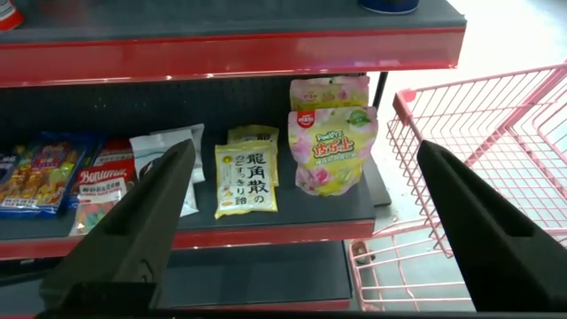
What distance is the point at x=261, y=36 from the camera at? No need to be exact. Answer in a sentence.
From where the picture was taken, the point at x=261, y=36 is about 11 inches away.
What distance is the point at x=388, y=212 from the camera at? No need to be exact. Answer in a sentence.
From where the picture was taken, the point at x=388, y=212 is about 46 inches away.
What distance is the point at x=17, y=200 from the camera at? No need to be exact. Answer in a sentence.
From where the picture was taken, the point at x=17, y=200 is about 24 inches away.
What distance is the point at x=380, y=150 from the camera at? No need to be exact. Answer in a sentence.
From where the picture was taken, the point at x=380, y=150 is about 53 inches away.
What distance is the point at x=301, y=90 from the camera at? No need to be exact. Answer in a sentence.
From where the picture was taken, the point at x=301, y=90 is about 24 inches away.
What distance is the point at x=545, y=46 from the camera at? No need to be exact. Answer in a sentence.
From where the picture was taken, the point at x=545, y=46 is about 79 inches away.
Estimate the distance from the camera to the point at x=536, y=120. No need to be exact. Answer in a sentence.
The point at x=536, y=120 sits 27 inches from the camera.
